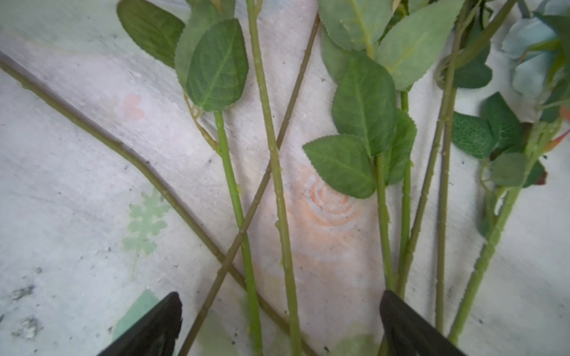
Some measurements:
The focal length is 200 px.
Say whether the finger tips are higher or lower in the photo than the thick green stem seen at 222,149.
lower

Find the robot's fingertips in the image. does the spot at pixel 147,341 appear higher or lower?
lower

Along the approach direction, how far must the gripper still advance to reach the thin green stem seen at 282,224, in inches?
1.3 in

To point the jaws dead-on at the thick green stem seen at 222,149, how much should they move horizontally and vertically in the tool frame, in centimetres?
left 3.5 cm, up 5.3 cm

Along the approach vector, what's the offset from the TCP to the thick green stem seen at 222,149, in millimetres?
52 mm

